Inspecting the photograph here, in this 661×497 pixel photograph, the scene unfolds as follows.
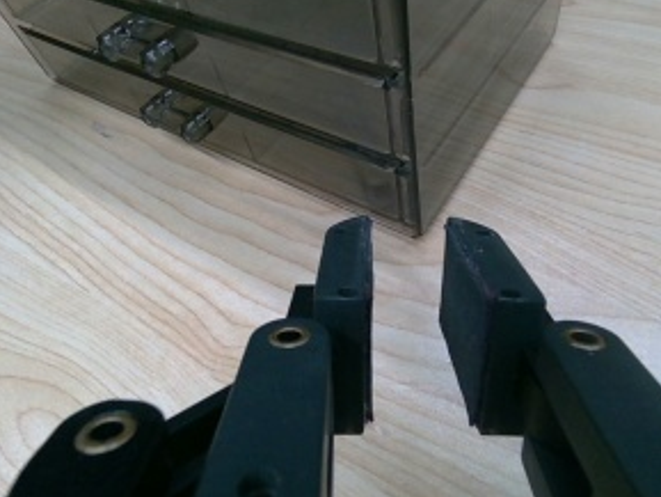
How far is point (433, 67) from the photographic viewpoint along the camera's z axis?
0.436 feet

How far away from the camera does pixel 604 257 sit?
0.534ft

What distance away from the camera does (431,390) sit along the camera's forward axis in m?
0.151

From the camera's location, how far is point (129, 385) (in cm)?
17.4

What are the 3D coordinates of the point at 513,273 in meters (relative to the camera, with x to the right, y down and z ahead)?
(0.030, 0.004, 0.079)

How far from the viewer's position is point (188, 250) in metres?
0.201

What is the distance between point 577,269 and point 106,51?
189 millimetres

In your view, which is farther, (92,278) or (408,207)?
(92,278)

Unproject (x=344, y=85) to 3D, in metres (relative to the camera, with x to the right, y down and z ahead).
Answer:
(0.004, -0.046, 0.141)

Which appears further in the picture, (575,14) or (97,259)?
(575,14)

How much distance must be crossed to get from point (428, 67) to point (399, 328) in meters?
0.082

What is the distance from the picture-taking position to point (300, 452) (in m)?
0.052

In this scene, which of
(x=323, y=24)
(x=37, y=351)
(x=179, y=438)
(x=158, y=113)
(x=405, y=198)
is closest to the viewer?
(x=179, y=438)

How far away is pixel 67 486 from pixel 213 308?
0.435ft

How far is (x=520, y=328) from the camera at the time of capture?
0.073m

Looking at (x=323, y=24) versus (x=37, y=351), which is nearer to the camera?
(x=323, y=24)

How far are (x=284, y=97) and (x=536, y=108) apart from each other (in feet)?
0.365

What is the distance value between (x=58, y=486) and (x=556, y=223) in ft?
0.546

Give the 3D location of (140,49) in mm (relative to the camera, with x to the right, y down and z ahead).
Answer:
(-70, -74, 189)

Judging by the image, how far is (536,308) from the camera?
72mm

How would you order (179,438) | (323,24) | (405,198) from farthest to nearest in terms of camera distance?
1. (405,198)
2. (323,24)
3. (179,438)

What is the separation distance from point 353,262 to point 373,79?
0.067 m

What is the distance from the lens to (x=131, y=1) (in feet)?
0.581
